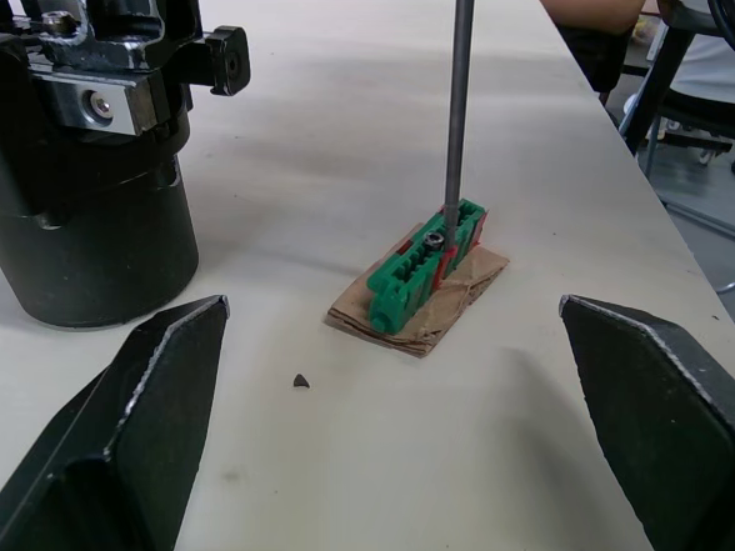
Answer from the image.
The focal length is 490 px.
larger camera distance point (241,218) or point (351,375):
point (241,218)
the tiny green-and-tan block at (426,270) camera distance:
120 mm
point (153,199) camera distance:
108 mm
